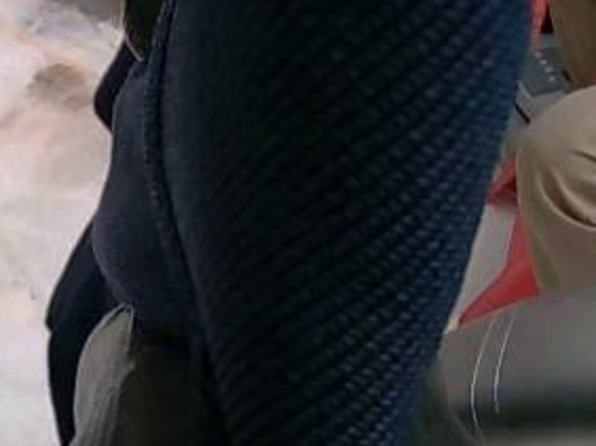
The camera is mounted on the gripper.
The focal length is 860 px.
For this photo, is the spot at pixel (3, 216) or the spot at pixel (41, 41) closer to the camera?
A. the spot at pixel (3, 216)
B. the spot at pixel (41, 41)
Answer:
A. the spot at pixel (3, 216)
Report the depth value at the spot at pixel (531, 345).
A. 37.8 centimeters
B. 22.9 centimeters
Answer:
A. 37.8 centimeters
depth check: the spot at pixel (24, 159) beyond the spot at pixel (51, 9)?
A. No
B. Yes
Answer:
A. No
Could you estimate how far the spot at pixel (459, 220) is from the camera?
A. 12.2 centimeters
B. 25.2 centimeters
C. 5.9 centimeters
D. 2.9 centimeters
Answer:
C. 5.9 centimeters
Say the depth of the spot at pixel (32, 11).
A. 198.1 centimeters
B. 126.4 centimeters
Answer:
B. 126.4 centimeters
